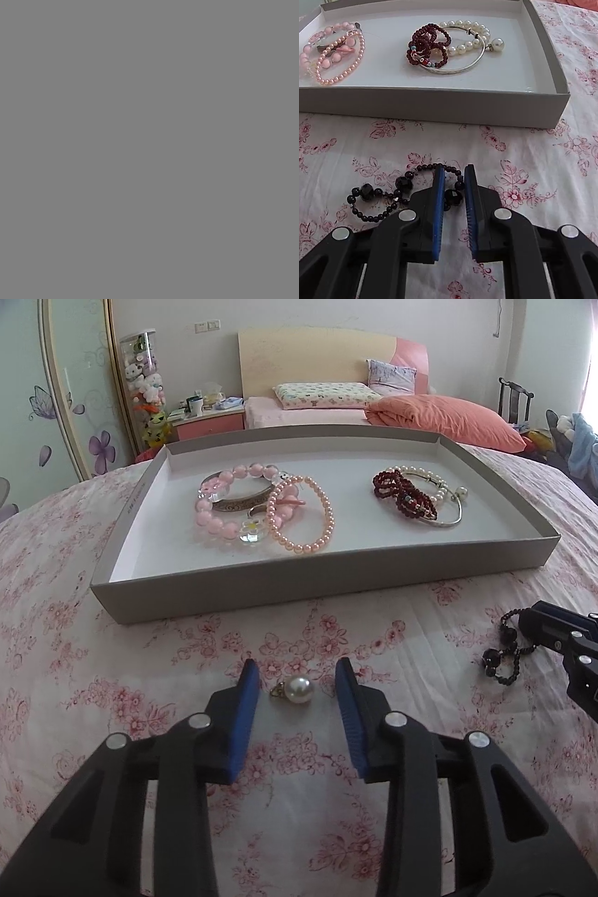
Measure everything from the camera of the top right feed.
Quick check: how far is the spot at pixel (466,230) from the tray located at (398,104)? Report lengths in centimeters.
9.0 cm
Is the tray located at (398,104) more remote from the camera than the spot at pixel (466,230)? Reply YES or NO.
YES
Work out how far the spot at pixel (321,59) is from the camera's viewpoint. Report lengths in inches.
7.5 in
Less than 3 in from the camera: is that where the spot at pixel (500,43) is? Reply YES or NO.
NO
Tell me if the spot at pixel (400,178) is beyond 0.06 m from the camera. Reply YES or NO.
YES
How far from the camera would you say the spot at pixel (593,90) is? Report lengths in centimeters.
16.4 cm
